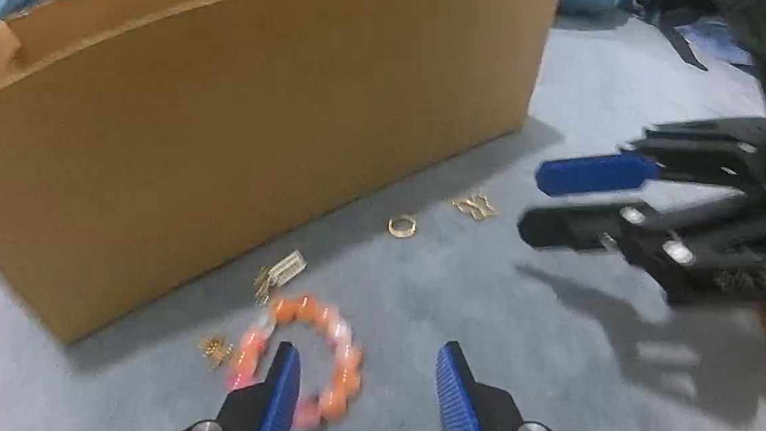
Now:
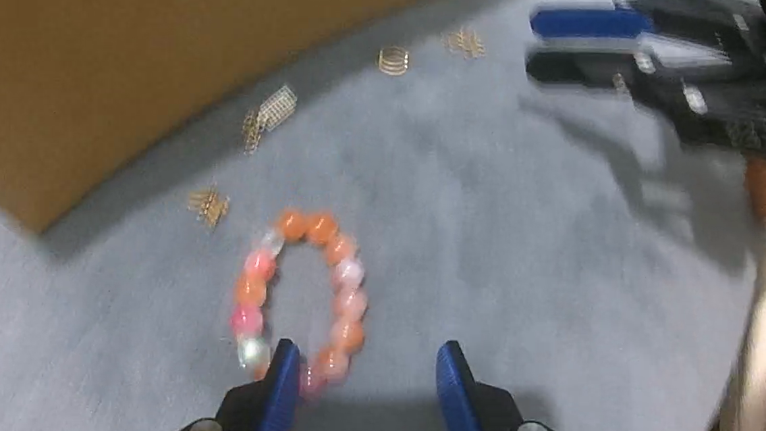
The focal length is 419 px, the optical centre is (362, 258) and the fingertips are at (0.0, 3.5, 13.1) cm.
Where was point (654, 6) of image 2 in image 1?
[655, 145]
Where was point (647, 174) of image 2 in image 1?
[652, 330]
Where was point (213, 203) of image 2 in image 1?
[218, 348]
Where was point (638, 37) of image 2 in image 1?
[643, 183]
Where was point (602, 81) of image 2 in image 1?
[589, 241]
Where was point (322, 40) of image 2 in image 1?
[337, 205]
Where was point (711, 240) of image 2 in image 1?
[719, 393]
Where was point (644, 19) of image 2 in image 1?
[648, 161]
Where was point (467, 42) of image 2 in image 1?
[477, 205]
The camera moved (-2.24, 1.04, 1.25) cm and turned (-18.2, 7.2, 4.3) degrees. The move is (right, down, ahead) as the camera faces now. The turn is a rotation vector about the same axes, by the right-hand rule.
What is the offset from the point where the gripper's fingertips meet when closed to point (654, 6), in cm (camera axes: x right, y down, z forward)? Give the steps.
Match in image 1: (655, 145)
Lens distortion: too large to triangulate
Depth by eye ≈ 13.5 cm
Right of the camera ≈ 13.9 cm
Down from the camera ≈ -12.0 cm
Offset = (right, down, depth) − fingertips = (13.9, -12.0, 13.5) − (0.0, 3.5, 13.1) = (13.9, -15.5, 0.4) cm
Between the fingers? no
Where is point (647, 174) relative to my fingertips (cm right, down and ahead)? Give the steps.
Match in image 1: (652, 330)
Lens distortion: too large to triangulate
Depth by eye ≈ 16.5 cm
Right of the camera ≈ 13.8 cm
Down from the camera ≈ -4.1 cm
Offset = (right, down, depth) − fingertips = (13.8, -4.1, 16.5) − (0.0, 3.5, 13.1) = (13.8, -7.6, 3.4) cm
Between the fingers? no
